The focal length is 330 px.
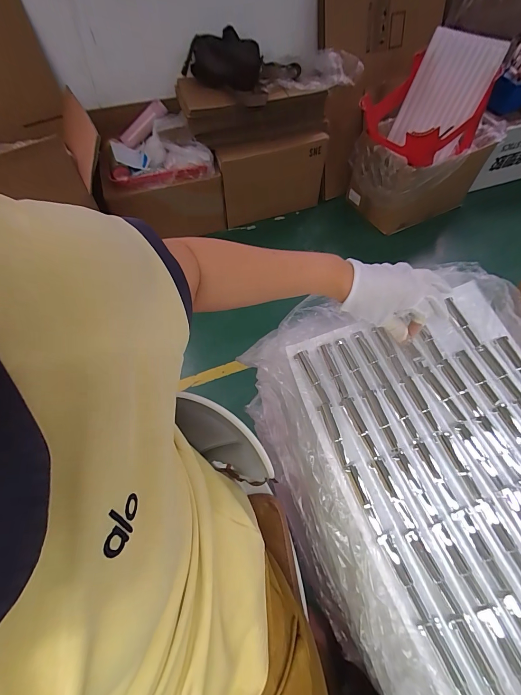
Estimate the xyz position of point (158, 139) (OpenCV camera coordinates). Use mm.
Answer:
(-397, -808, 1266)

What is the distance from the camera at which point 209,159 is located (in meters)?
1.278

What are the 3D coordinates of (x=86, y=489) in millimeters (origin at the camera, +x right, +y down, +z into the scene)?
(-80, 65, 150)

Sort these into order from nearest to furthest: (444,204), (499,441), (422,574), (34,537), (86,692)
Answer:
1. (34,537)
2. (86,692)
3. (422,574)
4. (499,441)
5. (444,204)

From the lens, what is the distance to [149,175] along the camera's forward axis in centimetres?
126.7

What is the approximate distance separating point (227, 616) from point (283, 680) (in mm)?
118

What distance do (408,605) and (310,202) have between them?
1647 mm

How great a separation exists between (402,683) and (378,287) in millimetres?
385

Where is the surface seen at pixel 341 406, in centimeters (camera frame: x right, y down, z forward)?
(10.5, 7.5, 42.0)

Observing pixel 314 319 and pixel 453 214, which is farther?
pixel 453 214

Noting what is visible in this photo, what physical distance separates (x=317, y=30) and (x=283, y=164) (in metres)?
0.425

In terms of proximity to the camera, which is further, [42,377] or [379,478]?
[379,478]

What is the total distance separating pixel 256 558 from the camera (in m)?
0.354

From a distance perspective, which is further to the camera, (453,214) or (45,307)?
(453,214)

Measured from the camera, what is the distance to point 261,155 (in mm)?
1338

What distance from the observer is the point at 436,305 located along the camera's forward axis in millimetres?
426

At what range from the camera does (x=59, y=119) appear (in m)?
1.189

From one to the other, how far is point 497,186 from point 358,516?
2.047 m

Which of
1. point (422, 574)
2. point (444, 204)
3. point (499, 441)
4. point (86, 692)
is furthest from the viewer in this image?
point (444, 204)

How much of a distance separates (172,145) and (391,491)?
139.7 centimetres

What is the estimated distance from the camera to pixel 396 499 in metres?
0.375

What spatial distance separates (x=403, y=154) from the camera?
1270 millimetres

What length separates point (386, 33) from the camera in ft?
4.357
